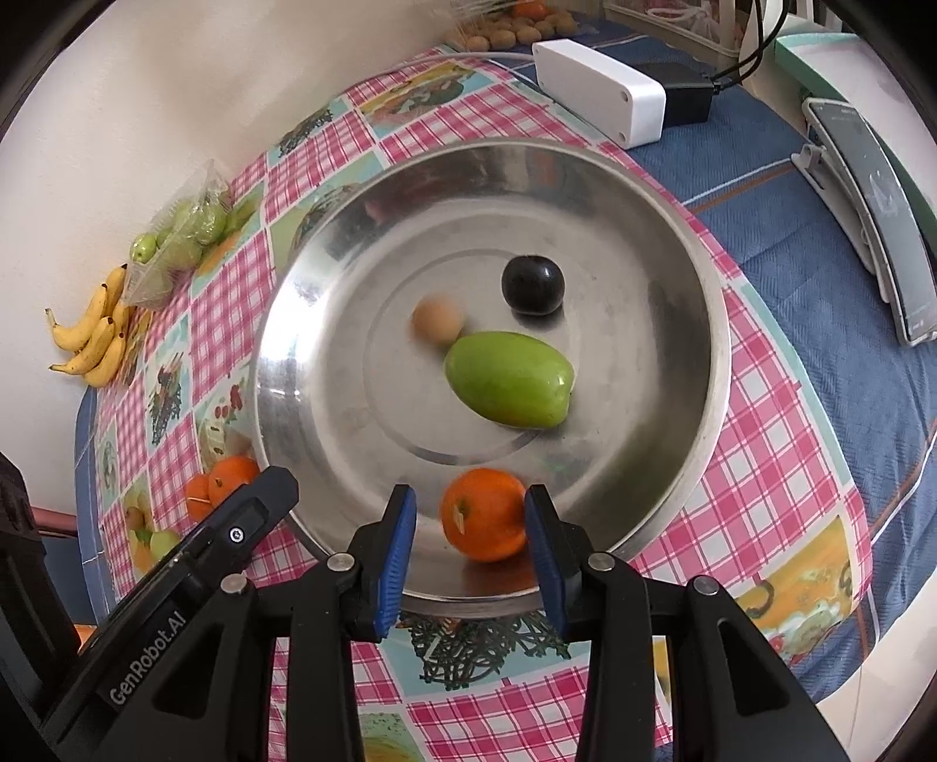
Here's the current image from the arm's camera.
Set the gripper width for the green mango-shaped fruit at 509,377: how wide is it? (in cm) 3.4 cm
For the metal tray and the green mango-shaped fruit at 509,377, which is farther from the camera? the metal tray
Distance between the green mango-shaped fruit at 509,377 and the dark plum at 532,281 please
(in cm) 4.6 cm
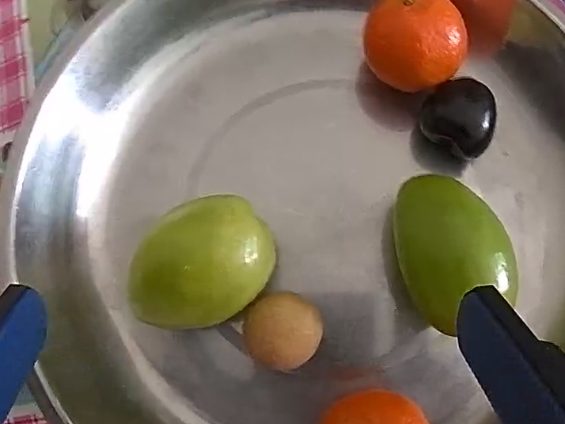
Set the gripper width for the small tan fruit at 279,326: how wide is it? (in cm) 2.5 cm
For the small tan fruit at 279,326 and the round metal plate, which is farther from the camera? the round metal plate
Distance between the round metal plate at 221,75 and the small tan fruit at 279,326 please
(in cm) 10.6 cm
